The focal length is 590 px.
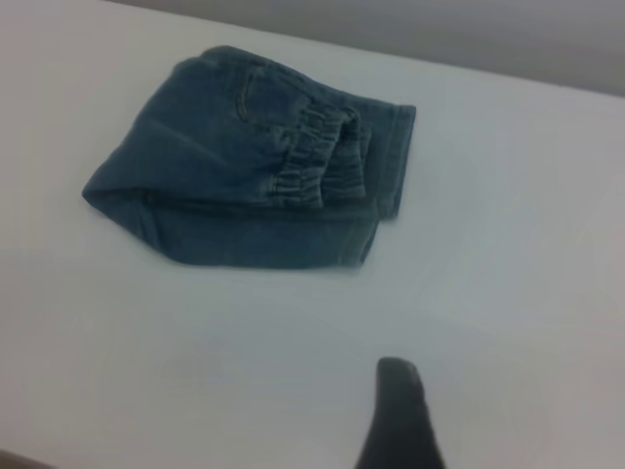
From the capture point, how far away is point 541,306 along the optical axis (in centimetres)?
52.3

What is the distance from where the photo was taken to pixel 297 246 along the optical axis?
1.778ft

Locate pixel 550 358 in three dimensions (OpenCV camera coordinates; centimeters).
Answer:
(19.9, 9.7, 49.2)

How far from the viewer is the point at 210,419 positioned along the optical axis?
1.484 ft

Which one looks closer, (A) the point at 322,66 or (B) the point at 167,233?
(B) the point at 167,233

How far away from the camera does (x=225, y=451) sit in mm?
438

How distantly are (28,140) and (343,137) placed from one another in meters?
0.333

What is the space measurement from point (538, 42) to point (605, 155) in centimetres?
20.4

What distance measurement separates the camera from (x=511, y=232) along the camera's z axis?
57.4 centimetres

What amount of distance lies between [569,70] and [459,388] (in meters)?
0.510

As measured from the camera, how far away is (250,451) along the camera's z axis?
0.438 metres

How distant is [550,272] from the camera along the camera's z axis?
546 millimetres

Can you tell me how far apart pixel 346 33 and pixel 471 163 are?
0.303 metres

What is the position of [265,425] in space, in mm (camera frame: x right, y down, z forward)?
(-32, 140, 450)

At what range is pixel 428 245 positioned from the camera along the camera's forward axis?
561 millimetres

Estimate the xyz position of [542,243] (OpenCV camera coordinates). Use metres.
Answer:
(0.223, 0.004, 0.567)

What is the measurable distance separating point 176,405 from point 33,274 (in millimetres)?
186

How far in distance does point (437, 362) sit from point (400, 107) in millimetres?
310

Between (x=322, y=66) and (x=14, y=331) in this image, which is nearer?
(x=14, y=331)

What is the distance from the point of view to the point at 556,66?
0.785m

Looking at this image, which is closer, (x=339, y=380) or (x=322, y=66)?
(x=339, y=380)
